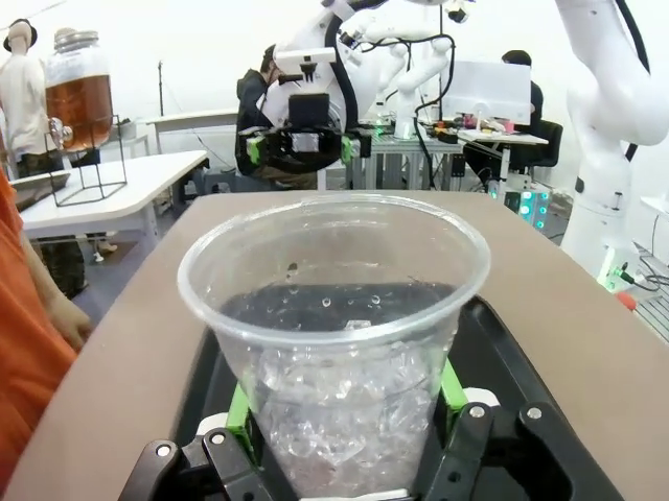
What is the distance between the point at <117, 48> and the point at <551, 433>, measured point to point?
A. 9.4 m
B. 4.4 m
B.
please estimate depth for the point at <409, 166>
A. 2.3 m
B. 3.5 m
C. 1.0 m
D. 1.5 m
A.
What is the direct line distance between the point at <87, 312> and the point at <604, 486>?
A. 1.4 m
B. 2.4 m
B.
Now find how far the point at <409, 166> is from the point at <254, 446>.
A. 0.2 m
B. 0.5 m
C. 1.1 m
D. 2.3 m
D.
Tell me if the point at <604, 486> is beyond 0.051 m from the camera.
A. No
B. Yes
B.
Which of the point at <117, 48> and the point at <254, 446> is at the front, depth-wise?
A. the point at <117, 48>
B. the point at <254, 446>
B.
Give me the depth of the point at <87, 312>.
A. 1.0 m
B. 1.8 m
B.
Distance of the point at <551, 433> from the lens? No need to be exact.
0.1 m
